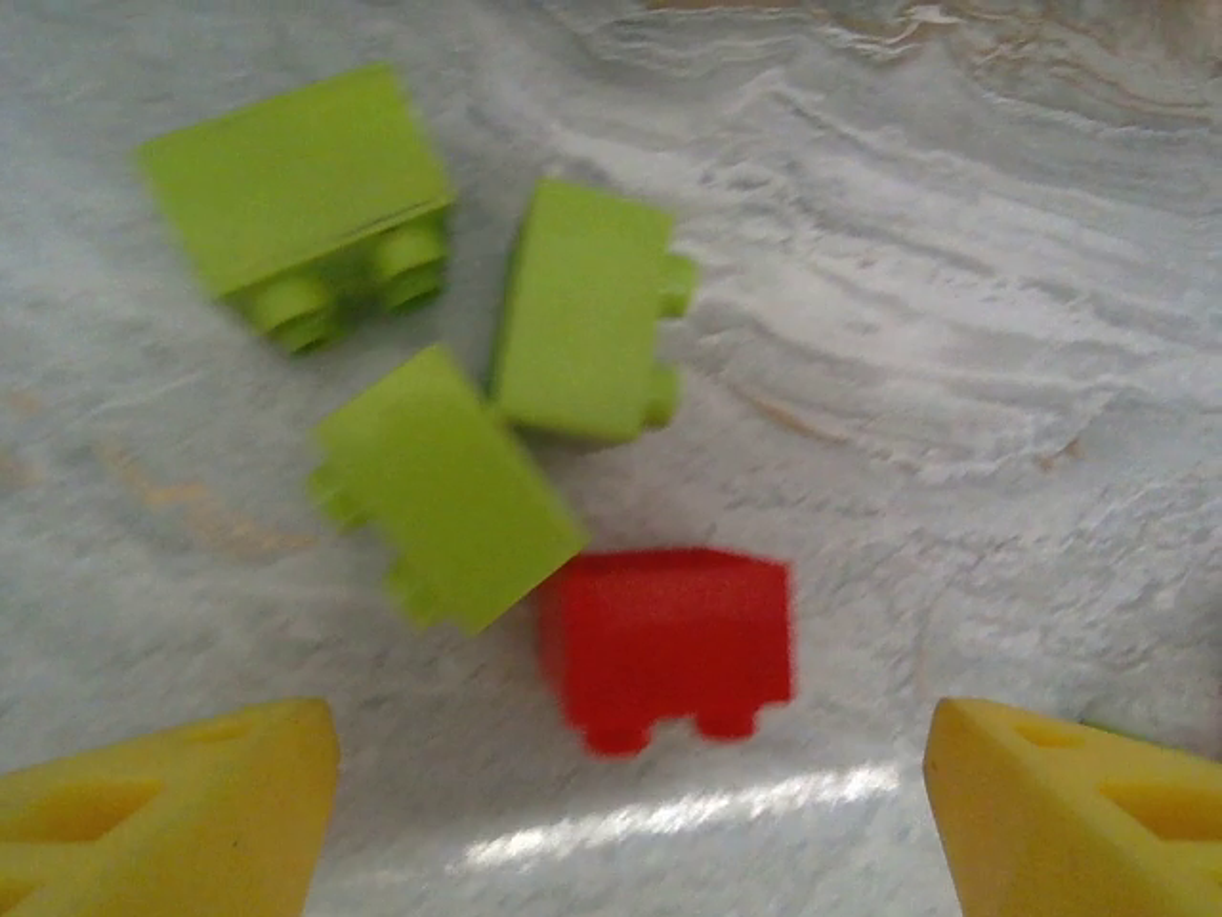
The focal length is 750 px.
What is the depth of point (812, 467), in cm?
13.7
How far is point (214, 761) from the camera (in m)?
0.072
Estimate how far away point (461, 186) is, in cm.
12.4
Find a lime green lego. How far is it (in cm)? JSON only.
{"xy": [302, 199], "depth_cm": 8.8}
